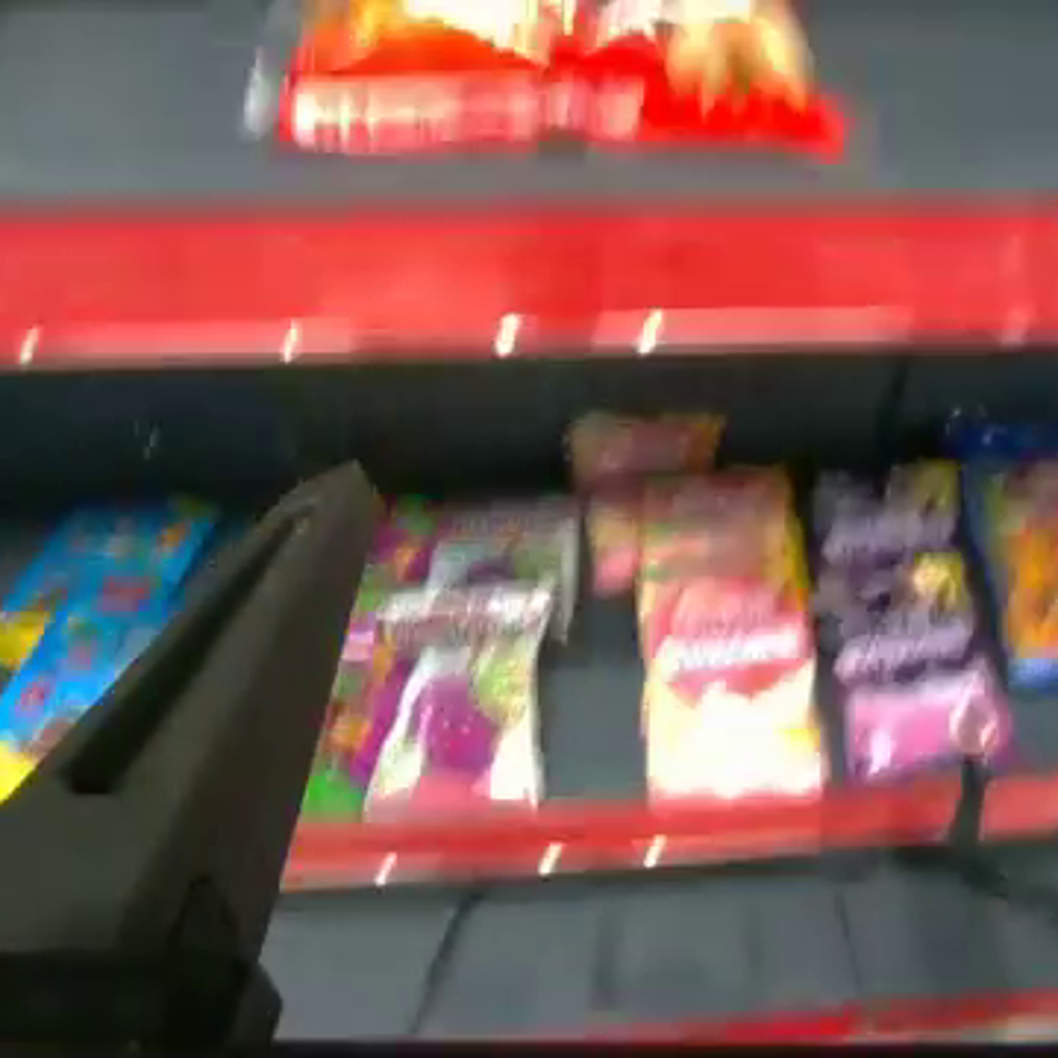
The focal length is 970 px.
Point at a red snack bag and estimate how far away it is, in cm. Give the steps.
Position in the image: (695, 63)
Opposite edges: (583, 77), (812, 77)
Apparent size = 812 - 583 = 229 px
True size ≈ 7.1 cm
Distance = focal length * true size / apparent size = 970 * 7.1 / 229 = 30.1 cm
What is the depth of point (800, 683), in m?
0.635
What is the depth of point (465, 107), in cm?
29.2
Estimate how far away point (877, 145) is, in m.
0.310
